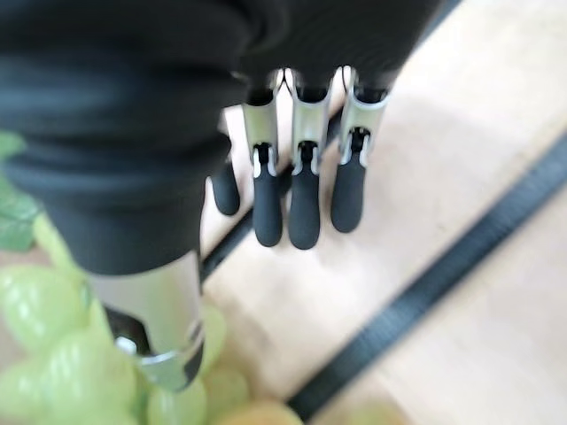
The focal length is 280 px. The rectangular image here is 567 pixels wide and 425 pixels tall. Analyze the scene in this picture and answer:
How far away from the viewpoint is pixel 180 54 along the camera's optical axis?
0.042m

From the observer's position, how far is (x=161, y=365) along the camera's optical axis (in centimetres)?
7.3

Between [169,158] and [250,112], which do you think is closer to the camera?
[169,158]

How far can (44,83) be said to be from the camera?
0.038 meters

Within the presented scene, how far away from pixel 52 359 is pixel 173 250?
2.85 inches

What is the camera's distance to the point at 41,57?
0.119 ft

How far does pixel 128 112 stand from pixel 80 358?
85 millimetres

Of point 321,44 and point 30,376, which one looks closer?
point 321,44

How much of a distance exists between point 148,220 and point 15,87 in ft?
0.086

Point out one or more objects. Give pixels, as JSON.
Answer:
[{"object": "grapes", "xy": [52, 355]}]

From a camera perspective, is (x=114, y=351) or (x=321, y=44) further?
(x=114, y=351)

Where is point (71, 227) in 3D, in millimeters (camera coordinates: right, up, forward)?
(-36, 0, 51)

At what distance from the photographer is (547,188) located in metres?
0.101

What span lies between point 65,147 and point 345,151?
96mm

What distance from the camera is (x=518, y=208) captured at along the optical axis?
10.3 cm

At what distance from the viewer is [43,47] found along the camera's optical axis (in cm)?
3.5

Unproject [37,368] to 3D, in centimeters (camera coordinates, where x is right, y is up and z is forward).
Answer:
(-8.0, -5.0, 9.5)

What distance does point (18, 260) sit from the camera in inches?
6.32
